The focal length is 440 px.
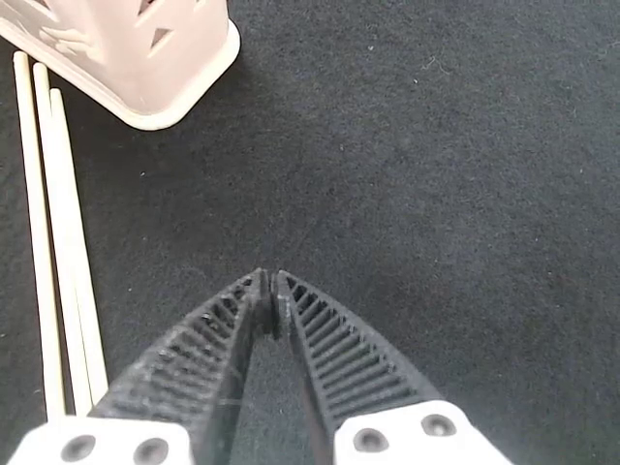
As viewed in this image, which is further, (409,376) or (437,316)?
(437,316)

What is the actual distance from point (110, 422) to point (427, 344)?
0.13 metres

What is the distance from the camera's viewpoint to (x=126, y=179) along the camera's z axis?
7.69 inches

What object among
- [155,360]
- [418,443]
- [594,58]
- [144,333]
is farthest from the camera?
[594,58]

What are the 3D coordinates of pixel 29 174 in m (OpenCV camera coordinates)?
(-0.120, -0.022, 0.192)

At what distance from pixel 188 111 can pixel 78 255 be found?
7.9 cm

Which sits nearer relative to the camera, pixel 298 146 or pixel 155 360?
pixel 155 360

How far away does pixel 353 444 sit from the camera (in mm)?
76

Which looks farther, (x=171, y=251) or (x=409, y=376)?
(x=171, y=251)

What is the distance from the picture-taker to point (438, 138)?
0.21m

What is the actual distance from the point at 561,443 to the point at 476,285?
68mm

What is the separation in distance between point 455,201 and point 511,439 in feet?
0.32

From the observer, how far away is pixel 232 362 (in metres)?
0.10

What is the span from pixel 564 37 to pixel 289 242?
17.6cm

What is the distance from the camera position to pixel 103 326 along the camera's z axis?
178mm

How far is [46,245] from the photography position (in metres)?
0.18

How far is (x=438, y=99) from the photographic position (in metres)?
0.21

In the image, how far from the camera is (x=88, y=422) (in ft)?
0.26

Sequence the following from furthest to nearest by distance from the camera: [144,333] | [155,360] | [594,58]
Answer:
[594,58] → [144,333] → [155,360]

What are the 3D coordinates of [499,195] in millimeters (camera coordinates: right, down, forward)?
(88, -14, 199)

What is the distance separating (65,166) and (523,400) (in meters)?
0.21

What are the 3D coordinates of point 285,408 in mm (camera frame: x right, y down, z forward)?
(-7, 71, 172)

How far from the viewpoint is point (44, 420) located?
167mm
